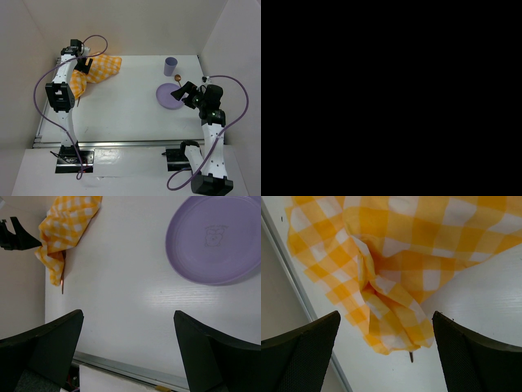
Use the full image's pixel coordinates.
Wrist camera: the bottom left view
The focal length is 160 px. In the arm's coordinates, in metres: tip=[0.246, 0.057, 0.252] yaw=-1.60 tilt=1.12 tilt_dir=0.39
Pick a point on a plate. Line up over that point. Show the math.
Plate: pixel (216, 241)
Where the gripper would land: (205, 310)
Gap right in the image ≈ 0.028 m
Gap up in the image ≈ 0.139 m
Image right, in the arm's axes = (cos(yaw), sin(yaw)) = (cos(-1.60), sin(-1.60)) = (-0.029, -1.000)
Image up, in the arm's axes = (-sin(yaw), cos(yaw)) = (1.000, -0.029)
Move = gap right × image right + gap up × image up = 0.028 × (-0.029, -1.000) + 0.139 × (1.000, -0.029) = (0.138, -0.032) m
New position = tip + move = (0.246, 0.057) + (0.138, -0.032) = (0.384, 0.025) m
Distance to move = √(0.138² + (-0.032)²) = 0.142 m
Already lined up (within 0.02 m)? 0.142 ≥ 0.02, so no
